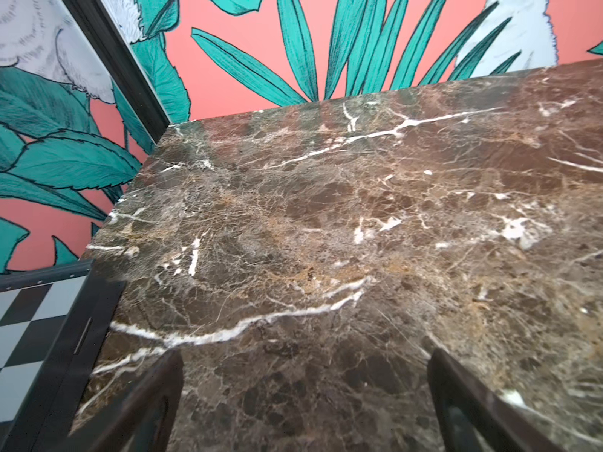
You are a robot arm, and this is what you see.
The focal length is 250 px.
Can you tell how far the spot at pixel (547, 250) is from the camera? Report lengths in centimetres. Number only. 18.0
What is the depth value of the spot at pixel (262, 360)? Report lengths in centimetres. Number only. 17.0
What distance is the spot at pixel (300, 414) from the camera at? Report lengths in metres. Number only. 0.149
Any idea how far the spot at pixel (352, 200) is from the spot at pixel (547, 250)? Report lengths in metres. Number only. 0.146
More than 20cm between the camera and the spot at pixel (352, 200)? yep
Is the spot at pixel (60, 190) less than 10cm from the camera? nope
